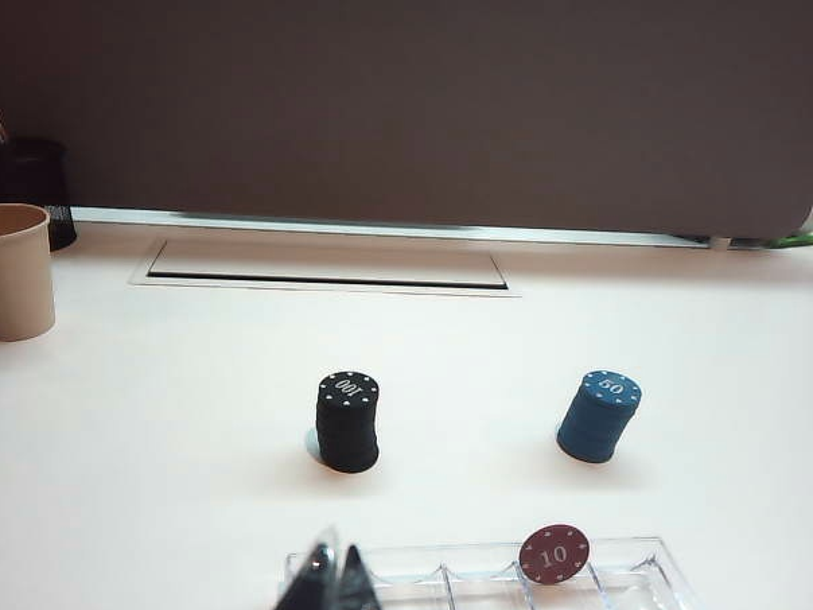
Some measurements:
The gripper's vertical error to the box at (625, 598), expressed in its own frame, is 20.6 cm down.
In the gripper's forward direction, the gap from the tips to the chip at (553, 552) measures 15.8 cm.
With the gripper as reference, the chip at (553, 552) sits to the right.
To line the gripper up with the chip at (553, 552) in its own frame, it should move 9.1 cm right and 17.9 cm down.
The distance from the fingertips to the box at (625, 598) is 28.8 cm.
